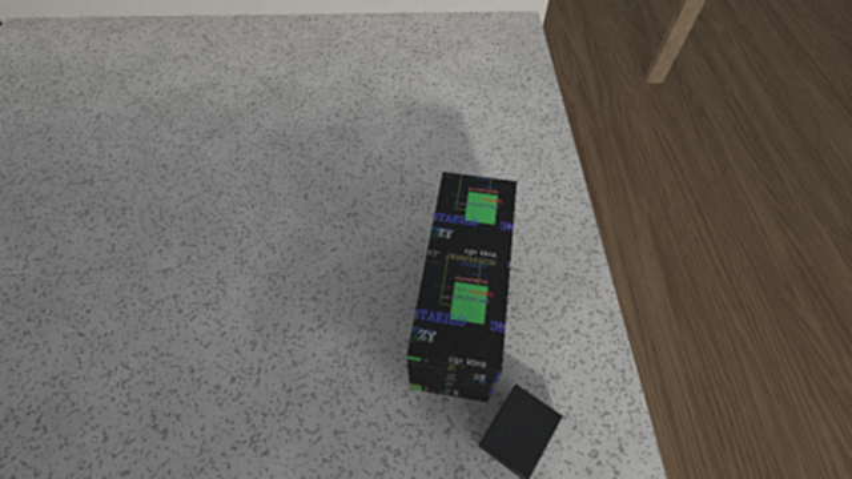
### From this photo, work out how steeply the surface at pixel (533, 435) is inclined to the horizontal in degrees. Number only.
0

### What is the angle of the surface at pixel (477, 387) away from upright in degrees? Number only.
0

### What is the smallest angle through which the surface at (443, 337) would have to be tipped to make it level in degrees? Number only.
0

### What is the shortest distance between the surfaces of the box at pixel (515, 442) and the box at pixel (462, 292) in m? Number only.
0.010

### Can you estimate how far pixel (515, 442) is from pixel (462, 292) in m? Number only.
0.111

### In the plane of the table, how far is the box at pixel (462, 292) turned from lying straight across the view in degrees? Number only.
80

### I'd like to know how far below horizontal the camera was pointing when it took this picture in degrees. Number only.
57

